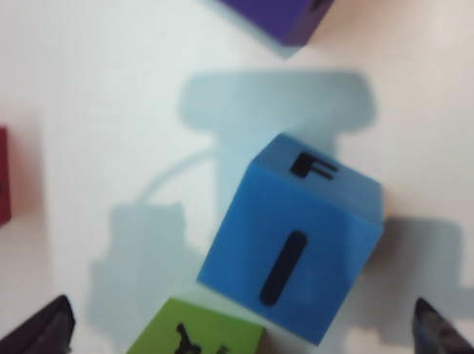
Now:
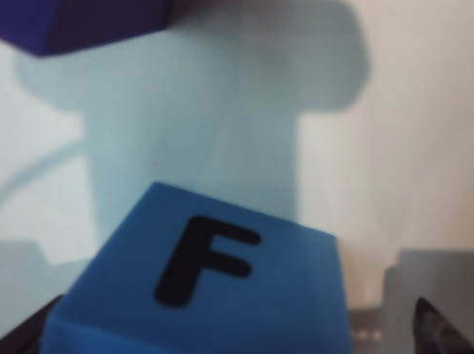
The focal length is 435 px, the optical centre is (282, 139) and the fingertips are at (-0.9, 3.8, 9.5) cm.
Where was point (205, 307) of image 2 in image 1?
[313, 182]
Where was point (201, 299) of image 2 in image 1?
[311, 180]
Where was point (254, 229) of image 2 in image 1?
[334, 166]
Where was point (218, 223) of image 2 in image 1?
[315, 158]
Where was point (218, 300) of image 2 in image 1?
[319, 182]
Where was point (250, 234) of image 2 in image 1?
[332, 167]
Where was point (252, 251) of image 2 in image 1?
[333, 173]
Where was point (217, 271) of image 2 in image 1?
[317, 173]
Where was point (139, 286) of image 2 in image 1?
[283, 165]
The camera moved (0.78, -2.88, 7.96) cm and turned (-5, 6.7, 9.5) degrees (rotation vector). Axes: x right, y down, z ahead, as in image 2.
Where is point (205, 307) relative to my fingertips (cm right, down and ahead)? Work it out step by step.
In image 1: (313, 182)
Lens distortion: small
Corrected for the turn = (313, 182) rotated by (5, -6.7, -9.5) degrees = (266, 143)
Parallax in y = 143 − 307 = -164 px
Pixels from centre = 143 − 139 = 4 px
Depth = (focal length × move down − pixels from centre × move ahead) / parallax = (435 × (-2.88) − 4 × 7.96) / (-164) = (-1252.8 − 31.84) / (-164) = -1284.64 / (-164) = 7.8 cm
Right of the camera = (x − centre x) × depth / focal length = (205 − 282) × 7.8 / 435 = -1.4 cm
Down from the camera = (y − centre y) × depth / focal length = (307 − 139) × 7.8 / 435 = 3.0 cm
From the fingertips = (right, down, depth) − fingertips = (-1.4, 3.0, 7.8) − (-0.9, 3.8, 9.5) = (-0.5, -0.8, -1.7) cm
Would closing now pinch that exact spot? maybe
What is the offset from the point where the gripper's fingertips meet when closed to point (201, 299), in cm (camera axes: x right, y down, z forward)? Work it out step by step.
In image 1: (311, 180)
Lens distortion: small
Corrected for the turn = (311, 180) rotated by (5, -6.7, -9.5) degrees = (263, 141)
Parallax in y = 141 − 299 = -158 px
Pixels from centre = 141 − 139 = 2 px
Depth = (focal length × move down − pixels from centre × move ahead) / parallax = (435 × (-2.88) − 2 × 7.96) / (-158) = (-1252.8 − 15.92) / (-158) = -1268.72 / (-158) = 8.0 cm
Right of the camera = (x − centre x) × depth / focal length = (201 − 282) × 8.0 / 435 = -1.5 cm
Down from the camera = (y − centre y) × depth / focal length = (299 − 139) × 8.0 / 435 = 2.9 cm
From the fingertips = (right, down, depth) − fingertips = (-1.5, 2.9, 8.0) − (-0.9, 3.8, 9.5) = (-0.6, -0.9, -1.5) cm
Would closing now pinch that exact spot? maybe
